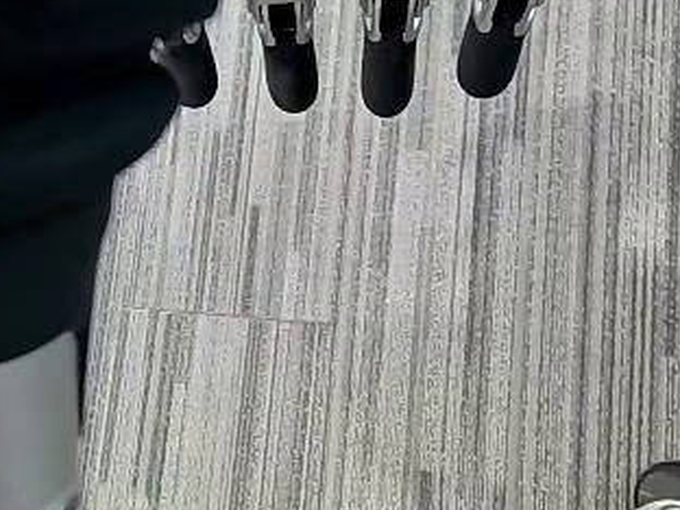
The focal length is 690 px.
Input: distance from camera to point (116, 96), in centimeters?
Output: 6 centimeters.
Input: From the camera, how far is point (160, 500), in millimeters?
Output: 814 millimeters.
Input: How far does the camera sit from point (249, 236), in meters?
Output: 0.82 meters.
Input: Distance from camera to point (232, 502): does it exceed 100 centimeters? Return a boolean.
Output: False
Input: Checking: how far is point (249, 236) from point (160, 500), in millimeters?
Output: 336 millimeters.
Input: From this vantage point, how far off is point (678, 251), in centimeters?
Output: 61 centimeters.
